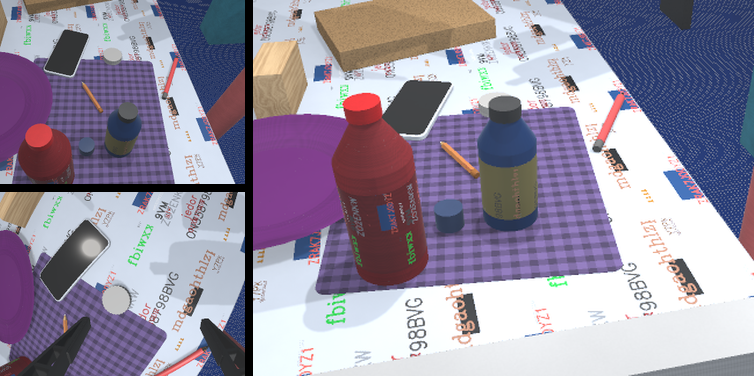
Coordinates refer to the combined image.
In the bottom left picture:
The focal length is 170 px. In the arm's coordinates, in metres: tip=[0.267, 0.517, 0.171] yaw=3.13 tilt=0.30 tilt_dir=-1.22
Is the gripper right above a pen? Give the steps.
Pen: at (173, 367)
Where the gripper would land: (157, 294)
Offset right in the image: about 0.029 m
Offset up in the image: about -0.121 m
Image right, in the arm's axes = (cos(yaw), sin(yaw)) = (cos(3.13), sin(3.13)) = (-1.000, 0.012)
Image up, in the arm's axes = (-sin(yaw), cos(yaw)) = (-0.012, -1.000)
Move = offset right * image right + offset up * image up = 0.029 * (-1.000, 0.012) + (-0.121) * (-0.012, -1.000) = (-0.028, 0.121) m
Goal = tip + move = (0.267, 0.517) + (-0.028, 0.121) = (0.239, 0.638) m
Length of the move = sqrt((-0.028)^2 + 0.121^2) = 0.124 m
Lined up (within 0.02 m)? 0.124 >= 0.02, so no
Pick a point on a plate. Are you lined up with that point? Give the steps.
Plate: at (5, 286)
Where the gripper would land: (157, 294)
Offset right in the image: about -0.343 m
Offset up in the image: about -0.002 m
Image right, in the arm's axes = (cos(yaw), sin(yaw)) = (cos(3.13), sin(3.13)) = (-1.000, 0.012)
Image up, in the arm's axes = (-sin(yaw), cos(yaw)) = (-0.012, -1.000)
Move = offset right * image right + offset up * image up = -0.343 * (-1.000, 0.012) + (-0.002) * (-0.012, -1.000) = (0.343, -0.002) m
Goal = tip + move = (0.267, 0.517) + (0.343, -0.002) = (0.610, 0.515) m
Length of the move = sqrt(0.343^2 + (-0.002)^2) = 0.343 m
Lined up (within 0.02 m)? 0.343 >= 0.02, so no
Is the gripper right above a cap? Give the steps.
Cap: at (117, 299)
Where the gripper would land: (157, 294)
Offset right in the image: about -0.060 m
Offset up in the image: about -0.008 m
Image right, in the arm's axes = (cos(yaw), sin(yaw)) = (cos(3.13), sin(3.13)) = (-1.000, 0.012)
Image up, in the arm's axes = (-sin(yaw), cos(yaw)) = (-0.012, -1.000)
Move = offset right * image right + offset up * image up = -0.060 * (-1.000, 0.012) + (-0.008) * (-0.012, -1.000) = (0.060, 0.007) m
Goal = tip + move = (0.267, 0.517) + (0.060, 0.007) = (0.327, 0.524) m
Length of the move = sqrt(0.060^2 + 0.007^2) = 0.060 m
Lined up (within 0.02 m)? 0.060 >= 0.02, so no
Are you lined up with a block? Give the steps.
Block: at (21, 198)
Where the gripper would land: (157, 294)
Offset right in the image: about -0.262 m
Offset up in the image: about 0.176 m
Image right, in the arm's axes = (cos(yaw), sin(yaw)) = (cos(3.13), sin(3.13)) = (-1.000, 0.012)
Image up, in the arm's axes = (-sin(yaw), cos(yaw)) = (-0.012, -1.000)
Move = offset right * image right + offset up * image up = -0.262 * (-1.000, 0.012) + 0.176 * (-0.012, -1.000) = (0.260, -0.179) m
Goal = tip + move = (0.267, 0.517) + (0.260, -0.179) = (0.527, 0.338) m
Length of the move = sqrt(0.260^2 + (-0.179)^2) = 0.316 m
Lined up (within 0.02 m)? 0.316 >= 0.02, so no
